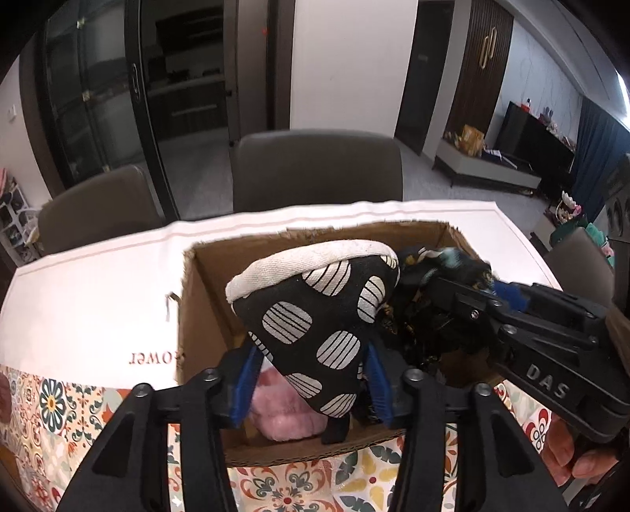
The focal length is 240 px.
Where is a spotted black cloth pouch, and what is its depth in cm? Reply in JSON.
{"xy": [307, 305], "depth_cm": 8.2}
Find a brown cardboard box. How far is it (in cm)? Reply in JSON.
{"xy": [211, 329], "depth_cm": 17.9}
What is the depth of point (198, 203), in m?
1.627
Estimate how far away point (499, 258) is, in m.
0.398
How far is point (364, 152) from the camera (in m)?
0.468
